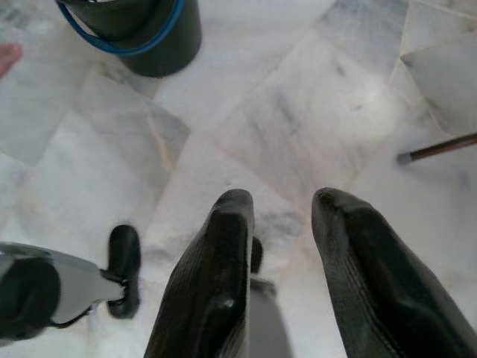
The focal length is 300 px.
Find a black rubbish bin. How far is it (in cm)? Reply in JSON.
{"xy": [154, 35], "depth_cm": 56.9}
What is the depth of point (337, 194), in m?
0.089
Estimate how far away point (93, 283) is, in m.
0.450
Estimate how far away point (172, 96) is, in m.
0.732
